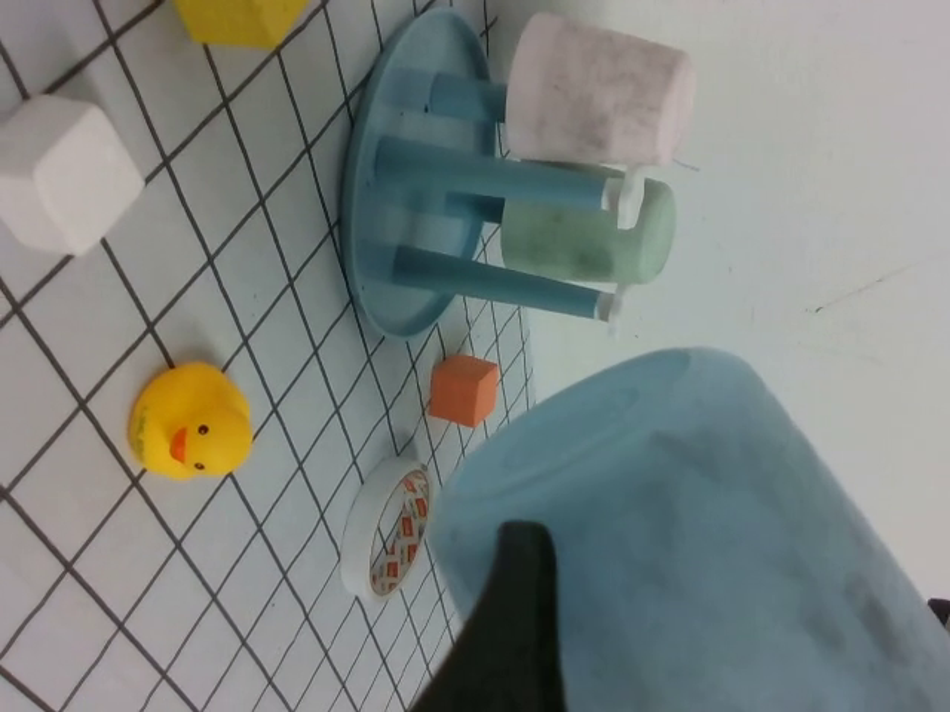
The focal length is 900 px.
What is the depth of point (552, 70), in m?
0.474
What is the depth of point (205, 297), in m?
0.376
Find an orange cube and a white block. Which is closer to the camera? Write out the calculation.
Orange cube: pixel (465, 390), depth ≈ 62.1 cm
White block: pixel (64, 172), depth ≈ 26.2 cm
Compare the depths: 26.2 < 62.1
Closer: white block
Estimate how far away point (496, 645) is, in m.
0.084
